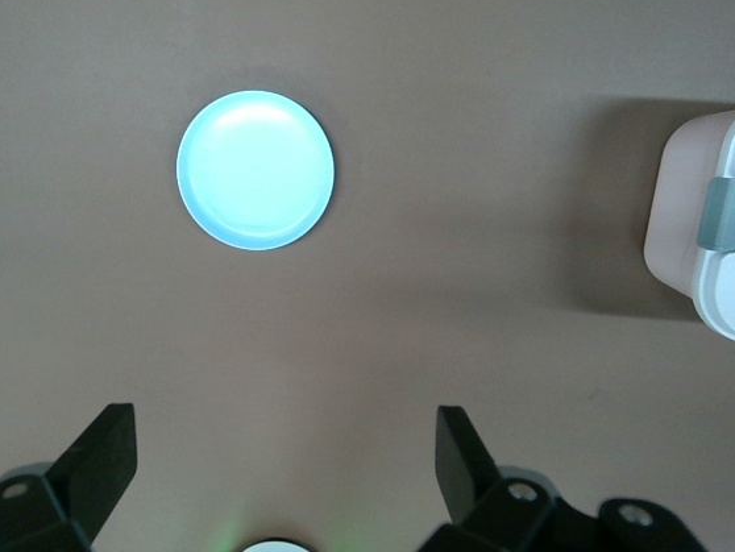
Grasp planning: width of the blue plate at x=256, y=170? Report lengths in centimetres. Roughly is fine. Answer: roughly 19 cm
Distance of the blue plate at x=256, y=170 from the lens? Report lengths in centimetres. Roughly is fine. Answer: roughly 61 cm
